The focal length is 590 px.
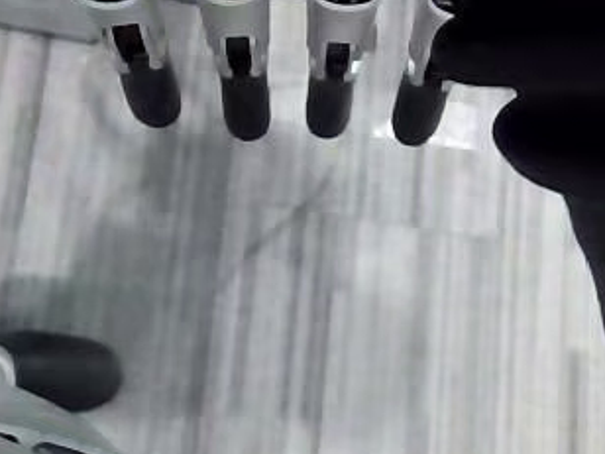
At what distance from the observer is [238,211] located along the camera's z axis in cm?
62.1

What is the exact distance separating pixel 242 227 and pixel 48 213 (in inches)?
7.45

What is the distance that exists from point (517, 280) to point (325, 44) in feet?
2.09

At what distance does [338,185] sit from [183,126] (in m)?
0.18

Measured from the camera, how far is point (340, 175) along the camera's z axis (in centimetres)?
66.3

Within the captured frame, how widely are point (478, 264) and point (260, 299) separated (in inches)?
10.71

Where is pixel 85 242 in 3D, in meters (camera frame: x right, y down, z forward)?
(-0.210, 0.016, 0.570)

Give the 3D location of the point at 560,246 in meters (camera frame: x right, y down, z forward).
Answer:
(0.325, 0.025, 0.754)

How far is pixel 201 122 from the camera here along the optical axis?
2.033 ft

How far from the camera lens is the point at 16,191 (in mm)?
558

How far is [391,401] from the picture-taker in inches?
25.77

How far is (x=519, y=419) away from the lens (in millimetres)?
706

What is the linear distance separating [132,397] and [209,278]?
0.450 ft

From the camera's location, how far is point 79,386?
0.55 meters

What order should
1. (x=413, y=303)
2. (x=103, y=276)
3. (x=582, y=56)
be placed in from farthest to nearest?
(x=413, y=303) > (x=103, y=276) > (x=582, y=56)

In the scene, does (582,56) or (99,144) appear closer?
(582,56)

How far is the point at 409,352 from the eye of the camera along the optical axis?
2.190 ft

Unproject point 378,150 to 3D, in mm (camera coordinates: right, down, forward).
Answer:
(86, -87, 682)

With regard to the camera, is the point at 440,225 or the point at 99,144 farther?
the point at 440,225

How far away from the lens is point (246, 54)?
0.16 metres

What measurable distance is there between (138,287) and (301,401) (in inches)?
8.17

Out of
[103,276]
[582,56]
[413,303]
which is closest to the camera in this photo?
[582,56]

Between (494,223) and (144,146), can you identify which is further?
(494,223)
